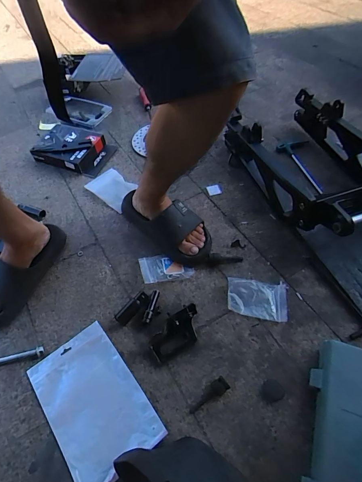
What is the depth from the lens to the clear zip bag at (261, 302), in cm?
61.4
